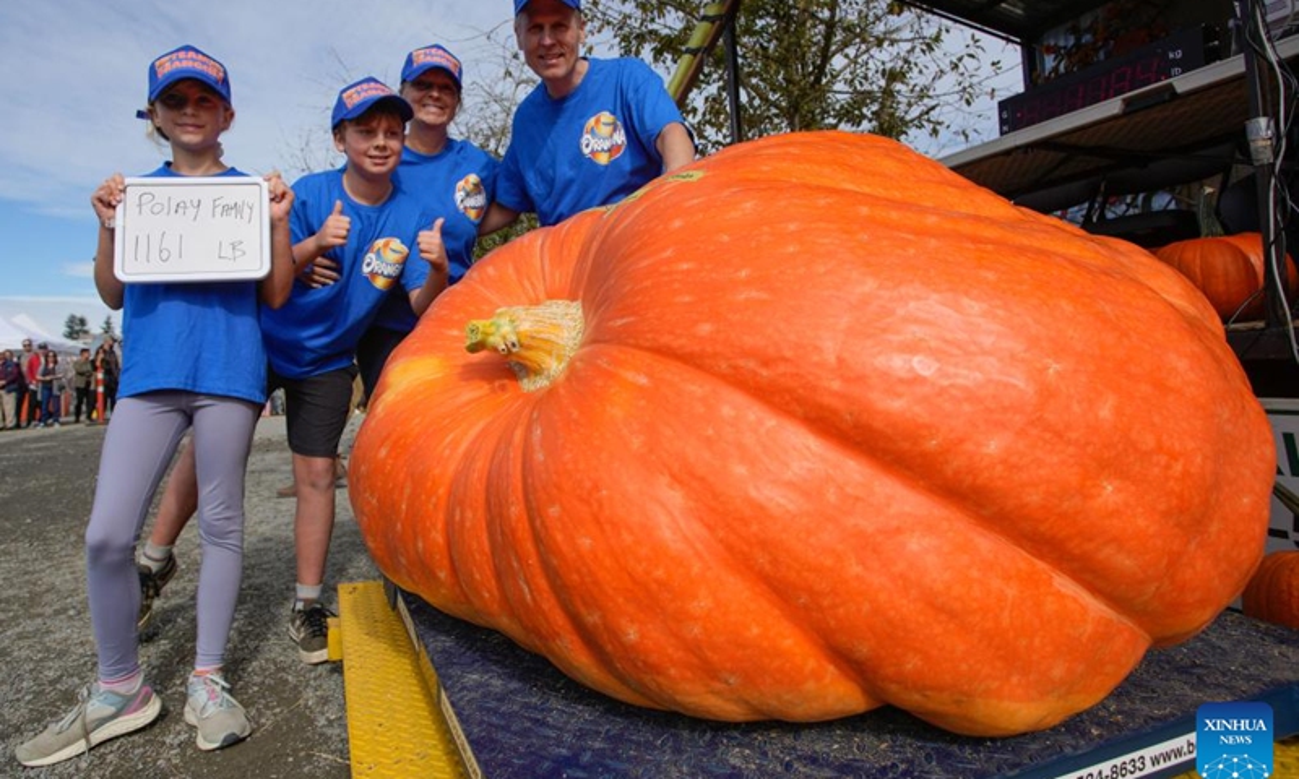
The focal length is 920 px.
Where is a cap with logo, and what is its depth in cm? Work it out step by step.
Pixel: (189, 68)
Edges: (150, 68), (229, 77)
Size in pixels = √((229 − 150)² + (77 − 68)²) = 80 px
Actual size ≈ 16.7 cm
Distance from the camera = focal length × actual size ÷ size in pixels = 920 × 16.7 ÷ 80 = 192.1 cm
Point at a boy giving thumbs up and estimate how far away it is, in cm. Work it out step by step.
Pixel: (340, 307)
Edges: (301, 653), (379, 83)
Size in pixels = √((379 − 301)² + (653 − 83)²) = 575 px
Actual size ≈ 139.3 cm
Distance from the camera = focal length × actual size ÷ size in pixels = 920 × 139.3 ÷ 575 = 222.9 cm
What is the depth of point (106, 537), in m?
1.79
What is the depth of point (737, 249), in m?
1.14
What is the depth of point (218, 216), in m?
1.91
